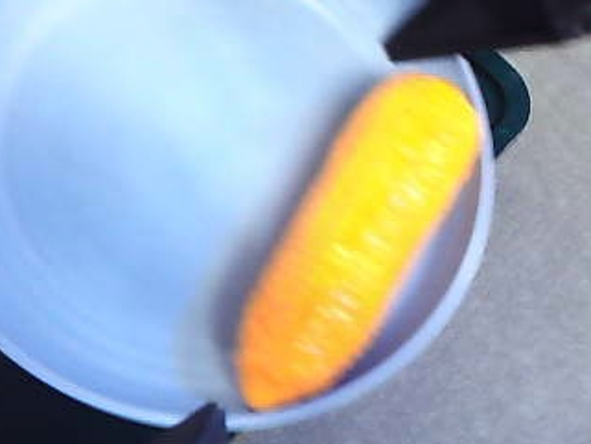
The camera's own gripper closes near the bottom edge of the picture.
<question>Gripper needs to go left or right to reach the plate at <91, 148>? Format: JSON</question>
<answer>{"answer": "left"}</answer>
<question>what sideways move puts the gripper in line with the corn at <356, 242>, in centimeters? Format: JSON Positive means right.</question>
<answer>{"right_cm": -2.0}</answer>
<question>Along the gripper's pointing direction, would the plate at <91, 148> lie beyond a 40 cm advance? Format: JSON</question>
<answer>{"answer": false}</answer>
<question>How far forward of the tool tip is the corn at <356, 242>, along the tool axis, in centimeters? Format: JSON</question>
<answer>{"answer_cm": 14.9}</answer>
